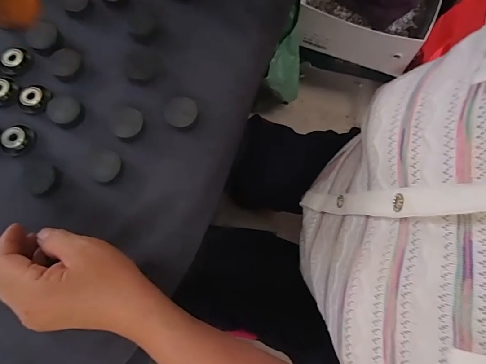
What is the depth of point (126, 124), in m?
0.343
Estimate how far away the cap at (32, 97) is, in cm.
35.2
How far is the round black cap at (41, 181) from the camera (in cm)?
33.2
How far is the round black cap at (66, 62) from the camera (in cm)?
36.3
